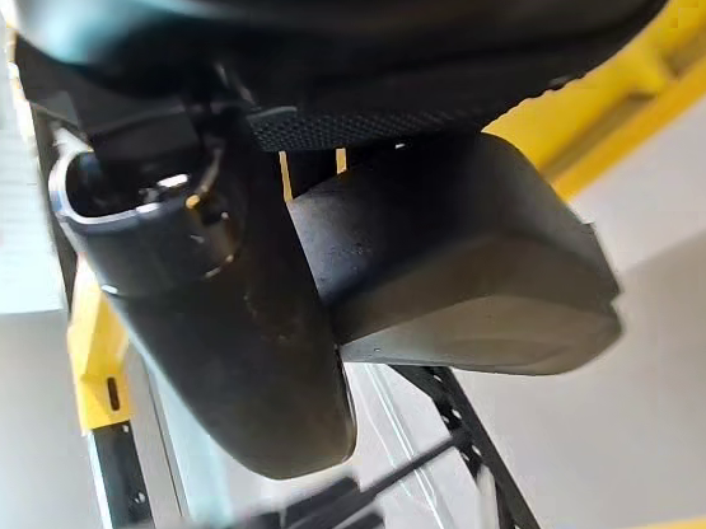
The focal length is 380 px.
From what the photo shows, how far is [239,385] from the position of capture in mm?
69

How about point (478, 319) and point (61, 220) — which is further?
point (478, 319)

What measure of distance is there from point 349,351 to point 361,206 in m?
0.034

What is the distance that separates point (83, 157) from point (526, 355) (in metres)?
0.117

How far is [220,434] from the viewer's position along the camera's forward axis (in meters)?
0.077

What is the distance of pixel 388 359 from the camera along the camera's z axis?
9.8 centimetres

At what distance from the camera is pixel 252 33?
0.046 metres

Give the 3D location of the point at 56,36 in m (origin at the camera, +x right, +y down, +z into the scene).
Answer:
(-0.034, -0.026, 0.043)

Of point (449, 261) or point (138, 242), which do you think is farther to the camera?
point (449, 261)

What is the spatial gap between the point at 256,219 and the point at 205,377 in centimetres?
3.1

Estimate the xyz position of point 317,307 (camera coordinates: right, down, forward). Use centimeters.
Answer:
(-0.7, 0.8, 7.0)

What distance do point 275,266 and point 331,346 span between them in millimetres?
24

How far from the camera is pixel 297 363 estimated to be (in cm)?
7.0

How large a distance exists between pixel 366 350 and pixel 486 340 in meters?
0.034

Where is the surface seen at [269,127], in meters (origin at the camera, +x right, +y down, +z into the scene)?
(-0.013, -0.021, 0.059)

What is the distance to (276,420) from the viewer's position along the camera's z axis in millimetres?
77

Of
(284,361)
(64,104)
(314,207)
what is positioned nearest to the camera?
(64,104)

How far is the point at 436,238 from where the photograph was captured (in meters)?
0.082

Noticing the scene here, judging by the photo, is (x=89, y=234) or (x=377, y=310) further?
(x=377, y=310)

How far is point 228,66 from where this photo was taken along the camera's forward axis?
0.048 m

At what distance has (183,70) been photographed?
0.048m

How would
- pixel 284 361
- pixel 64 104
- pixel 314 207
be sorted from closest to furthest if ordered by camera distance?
pixel 64 104 < pixel 284 361 < pixel 314 207

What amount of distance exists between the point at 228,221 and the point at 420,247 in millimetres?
43
